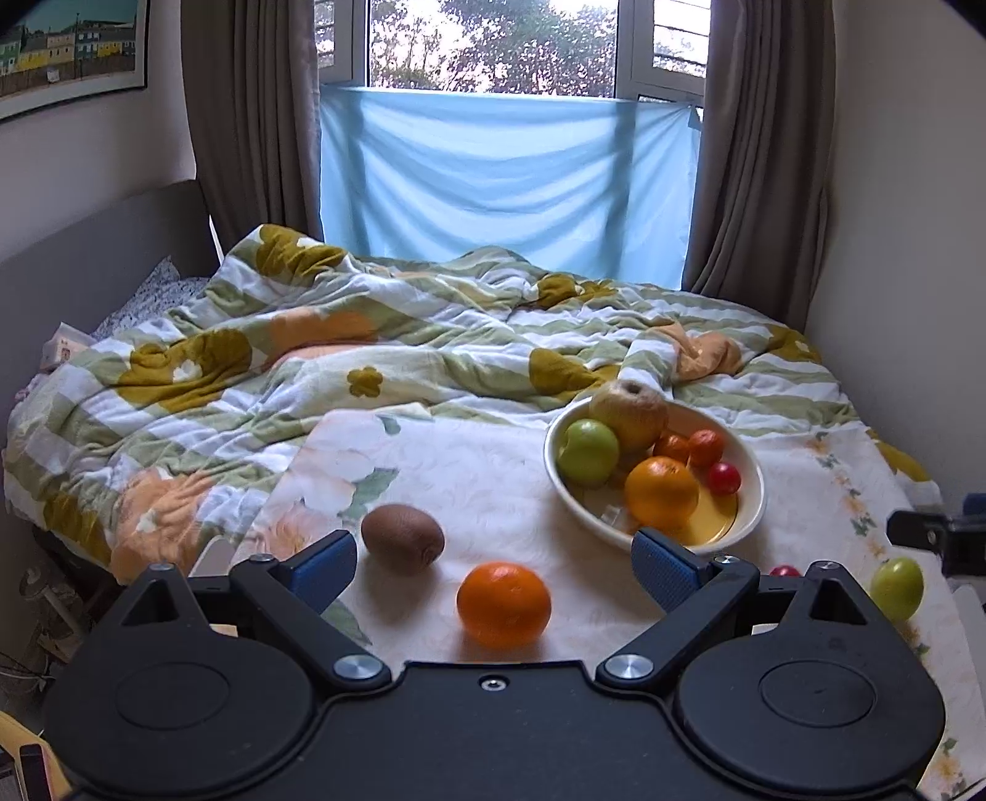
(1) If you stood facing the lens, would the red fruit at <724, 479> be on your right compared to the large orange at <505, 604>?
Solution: No
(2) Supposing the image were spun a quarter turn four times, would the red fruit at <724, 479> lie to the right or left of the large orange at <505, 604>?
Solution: Right
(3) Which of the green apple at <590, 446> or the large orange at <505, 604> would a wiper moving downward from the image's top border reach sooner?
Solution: The green apple
